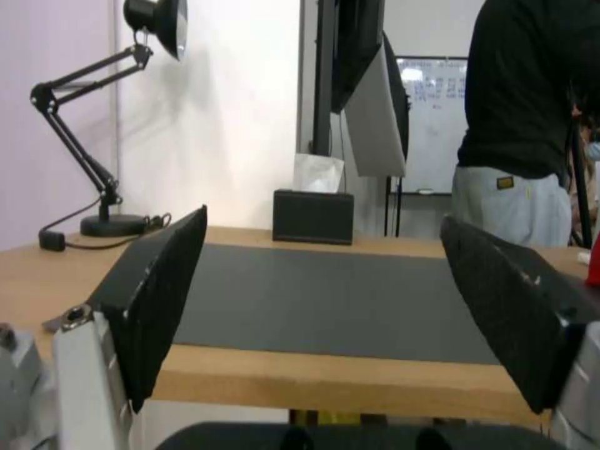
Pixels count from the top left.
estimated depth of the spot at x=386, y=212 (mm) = 2908
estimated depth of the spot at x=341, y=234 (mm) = 739
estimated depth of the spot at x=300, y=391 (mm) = 252
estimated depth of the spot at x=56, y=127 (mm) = 647
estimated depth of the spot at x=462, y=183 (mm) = 1284
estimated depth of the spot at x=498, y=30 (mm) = 1139
